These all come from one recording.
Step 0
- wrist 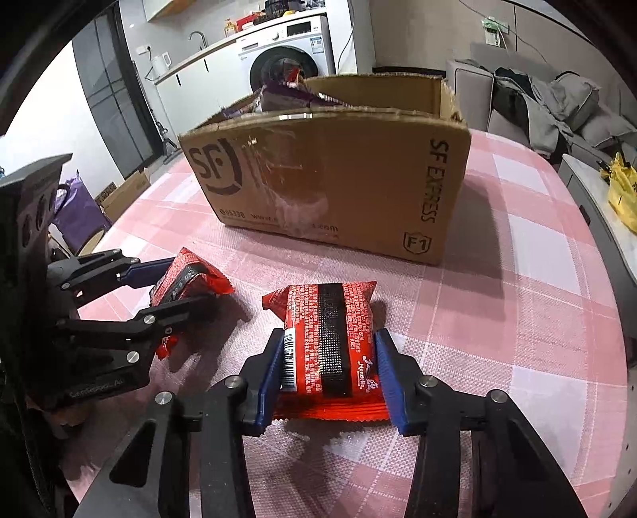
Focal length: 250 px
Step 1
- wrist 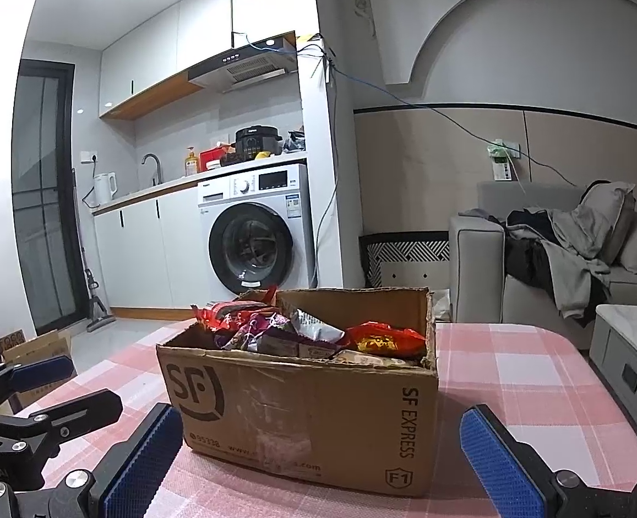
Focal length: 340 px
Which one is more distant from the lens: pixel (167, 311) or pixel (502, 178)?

pixel (167, 311)

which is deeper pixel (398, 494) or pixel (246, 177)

pixel (246, 177)

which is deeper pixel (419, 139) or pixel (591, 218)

pixel (419, 139)

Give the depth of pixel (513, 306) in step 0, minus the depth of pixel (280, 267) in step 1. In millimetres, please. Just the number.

-1945

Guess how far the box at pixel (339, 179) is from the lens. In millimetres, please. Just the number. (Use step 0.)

159

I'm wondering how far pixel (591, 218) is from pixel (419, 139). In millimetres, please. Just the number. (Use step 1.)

1393

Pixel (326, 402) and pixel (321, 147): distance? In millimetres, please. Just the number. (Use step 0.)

152

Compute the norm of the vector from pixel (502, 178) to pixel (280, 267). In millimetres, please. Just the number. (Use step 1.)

1715

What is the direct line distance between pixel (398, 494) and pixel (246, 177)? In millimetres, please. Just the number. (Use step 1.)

2120

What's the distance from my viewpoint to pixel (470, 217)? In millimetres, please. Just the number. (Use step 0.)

229

